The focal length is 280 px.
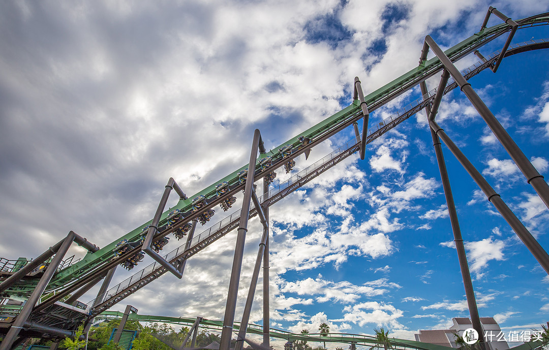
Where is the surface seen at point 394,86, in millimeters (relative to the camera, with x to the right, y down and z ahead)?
(7372, -5455, 16938)

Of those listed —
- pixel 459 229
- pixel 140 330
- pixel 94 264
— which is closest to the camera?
pixel 459 229

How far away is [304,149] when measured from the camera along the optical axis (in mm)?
17062

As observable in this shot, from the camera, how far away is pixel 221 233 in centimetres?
1647

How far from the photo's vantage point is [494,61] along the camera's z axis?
17875 millimetres

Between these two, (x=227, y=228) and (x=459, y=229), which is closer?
(x=459, y=229)

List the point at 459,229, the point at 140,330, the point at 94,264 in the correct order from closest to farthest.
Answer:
the point at 459,229, the point at 94,264, the point at 140,330

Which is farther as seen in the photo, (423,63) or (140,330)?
(140,330)

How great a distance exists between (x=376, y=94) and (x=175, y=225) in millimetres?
14459

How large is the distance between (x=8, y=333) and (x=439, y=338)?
5676cm

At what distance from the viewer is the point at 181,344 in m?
11.2

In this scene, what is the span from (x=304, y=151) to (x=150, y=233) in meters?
10.0

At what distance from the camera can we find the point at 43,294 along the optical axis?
1540 centimetres

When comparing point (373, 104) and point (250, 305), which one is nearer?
point (250, 305)

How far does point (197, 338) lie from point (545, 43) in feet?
93.6

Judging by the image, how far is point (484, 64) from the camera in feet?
58.3

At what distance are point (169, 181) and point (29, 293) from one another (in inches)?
387

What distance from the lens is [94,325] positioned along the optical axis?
2664 cm

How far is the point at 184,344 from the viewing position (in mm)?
10789

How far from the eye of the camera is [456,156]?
44.1ft

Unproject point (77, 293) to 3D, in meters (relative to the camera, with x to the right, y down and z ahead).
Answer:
(-12.93, 7.75, 18.08)

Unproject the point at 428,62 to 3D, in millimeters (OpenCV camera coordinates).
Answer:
(9574, -6971, 17141)

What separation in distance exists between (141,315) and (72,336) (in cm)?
1023
